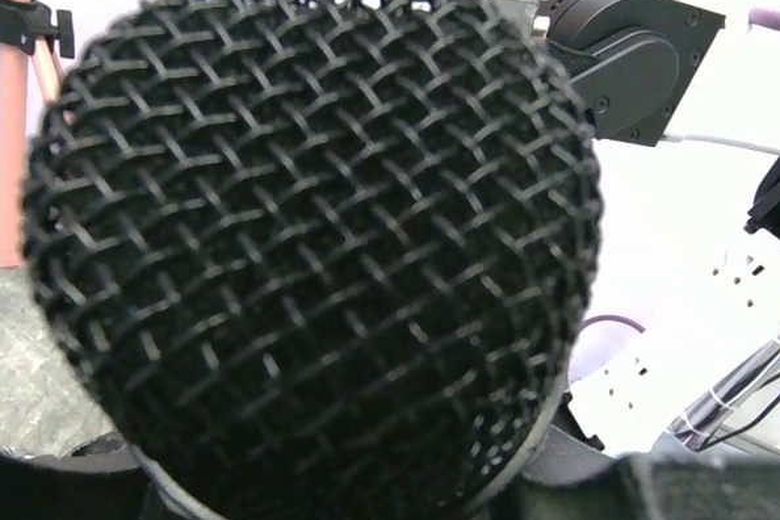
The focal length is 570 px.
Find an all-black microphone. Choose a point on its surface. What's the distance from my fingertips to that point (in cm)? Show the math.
Where the fingertips would meet: at (363, 346), depth ≈ 14.9 cm
All-black microphone: at (313, 202), depth ≈ 6.1 cm
Forward = object depth − fingertip depth = 6.1 − 14.9 = -8.8 cm
Right of the fingertips ≈ -0.2 cm
Down from the fingertips ≈ -2.6 cm
Distance = √(forward² + right² + down²) = √((-8.8)² + (-0.2)² + (-2.6)²) = 9.2 cm
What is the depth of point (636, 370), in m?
0.428
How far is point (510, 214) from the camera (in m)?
0.062
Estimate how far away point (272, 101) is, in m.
0.065
